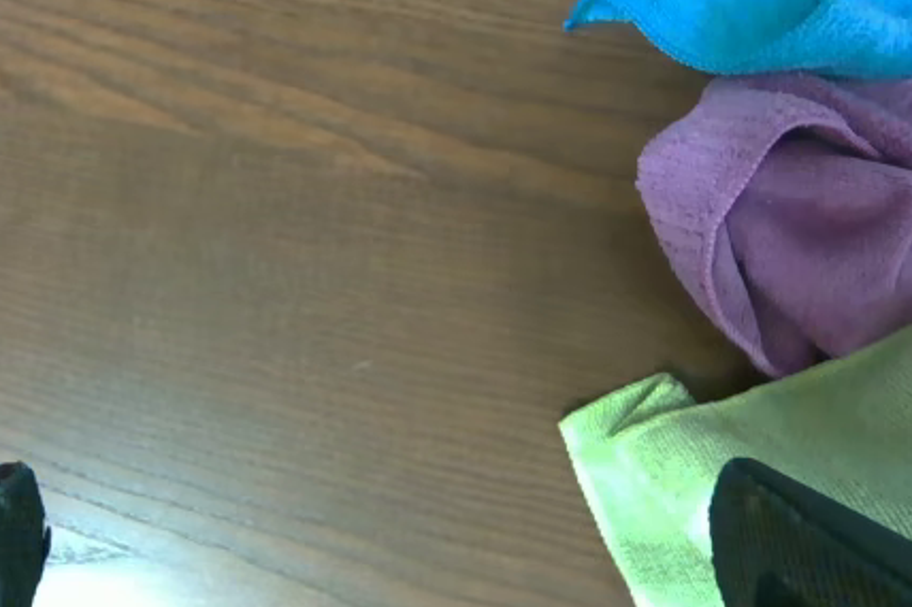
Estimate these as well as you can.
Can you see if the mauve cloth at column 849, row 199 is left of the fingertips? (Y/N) N
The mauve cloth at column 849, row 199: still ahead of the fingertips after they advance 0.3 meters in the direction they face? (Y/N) N
